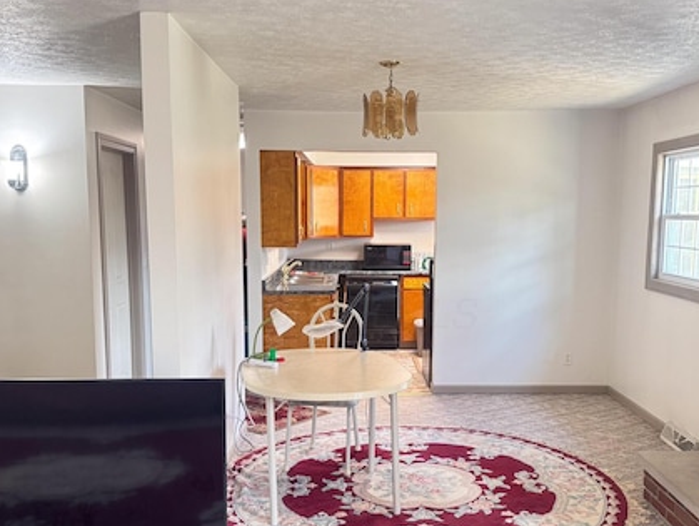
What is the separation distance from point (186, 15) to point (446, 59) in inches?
55.5

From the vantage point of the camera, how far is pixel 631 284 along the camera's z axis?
5460 millimetres

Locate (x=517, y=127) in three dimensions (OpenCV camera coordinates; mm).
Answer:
(1361, -1084, 5686)

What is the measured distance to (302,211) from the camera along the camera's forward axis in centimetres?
646

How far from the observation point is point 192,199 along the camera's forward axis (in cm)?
339

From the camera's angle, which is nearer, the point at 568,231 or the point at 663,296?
the point at 663,296

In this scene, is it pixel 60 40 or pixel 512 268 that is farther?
pixel 512 268

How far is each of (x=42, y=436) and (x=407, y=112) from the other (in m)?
2.35

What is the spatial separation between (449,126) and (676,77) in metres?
1.87

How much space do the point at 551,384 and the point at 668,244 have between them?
1.54 m

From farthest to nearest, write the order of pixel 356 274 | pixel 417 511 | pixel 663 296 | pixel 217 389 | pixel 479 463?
pixel 356 274 → pixel 663 296 → pixel 479 463 → pixel 417 511 → pixel 217 389

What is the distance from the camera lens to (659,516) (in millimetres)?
3332

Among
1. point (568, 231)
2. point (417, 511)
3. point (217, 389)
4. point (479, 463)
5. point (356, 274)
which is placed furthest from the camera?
point (356, 274)

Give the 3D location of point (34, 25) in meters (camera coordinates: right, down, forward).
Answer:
(-1.38, -1.04, 3.20)

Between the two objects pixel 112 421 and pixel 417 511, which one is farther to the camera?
pixel 417 511

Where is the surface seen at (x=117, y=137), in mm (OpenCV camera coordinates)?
(-1689, -905, 5232)

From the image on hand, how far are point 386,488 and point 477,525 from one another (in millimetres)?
609

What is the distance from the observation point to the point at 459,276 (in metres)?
5.78

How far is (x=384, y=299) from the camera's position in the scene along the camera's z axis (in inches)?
306

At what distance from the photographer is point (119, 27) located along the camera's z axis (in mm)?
3214

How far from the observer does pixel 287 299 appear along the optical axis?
231 inches

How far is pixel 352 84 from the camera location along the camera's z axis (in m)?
4.53

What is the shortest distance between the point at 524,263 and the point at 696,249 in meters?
1.46
